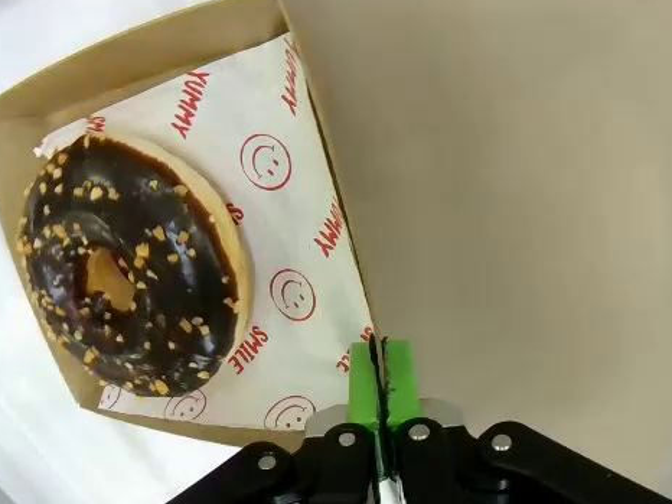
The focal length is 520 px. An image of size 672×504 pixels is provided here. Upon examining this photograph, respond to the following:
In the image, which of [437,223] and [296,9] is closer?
[296,9]

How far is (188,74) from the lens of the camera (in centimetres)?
13.7

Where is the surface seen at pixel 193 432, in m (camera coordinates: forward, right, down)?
(0.179, -0.052, 0.066)

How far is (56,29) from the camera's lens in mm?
184

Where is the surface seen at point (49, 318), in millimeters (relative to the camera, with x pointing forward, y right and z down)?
(160, -98, 24)

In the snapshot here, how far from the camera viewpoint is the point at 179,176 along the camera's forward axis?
0.447 feet

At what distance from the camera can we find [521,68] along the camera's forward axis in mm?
214

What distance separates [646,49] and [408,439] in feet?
0.72

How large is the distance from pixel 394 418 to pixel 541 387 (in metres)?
0.24

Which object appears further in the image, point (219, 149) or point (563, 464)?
point (219, 149)

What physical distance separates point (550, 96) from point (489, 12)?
0.05m

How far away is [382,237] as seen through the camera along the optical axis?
0.26 m

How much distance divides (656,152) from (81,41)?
0.930ft

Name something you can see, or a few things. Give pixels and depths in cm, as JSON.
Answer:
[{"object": "chocolate donut", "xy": [131, 259], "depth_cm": 14.1}, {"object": "box", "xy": [118, 72], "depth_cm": 14.4}]

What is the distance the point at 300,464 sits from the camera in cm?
10.3

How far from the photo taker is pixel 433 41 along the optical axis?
20.7cm

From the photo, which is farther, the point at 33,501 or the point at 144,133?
the point at 33,501

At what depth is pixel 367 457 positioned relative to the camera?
101 mm
